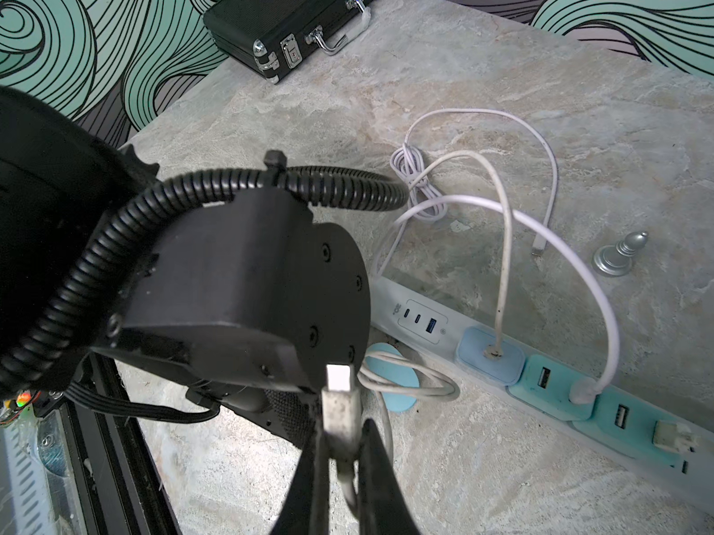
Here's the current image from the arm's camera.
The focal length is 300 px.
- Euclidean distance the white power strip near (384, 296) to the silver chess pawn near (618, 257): 22 centimeters
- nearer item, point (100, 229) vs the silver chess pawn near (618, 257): point (100, 229)
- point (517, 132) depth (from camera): 38 centimeters
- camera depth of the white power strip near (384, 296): 30 centimeters
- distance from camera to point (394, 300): 29 centimeters
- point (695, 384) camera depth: 26 centimeters
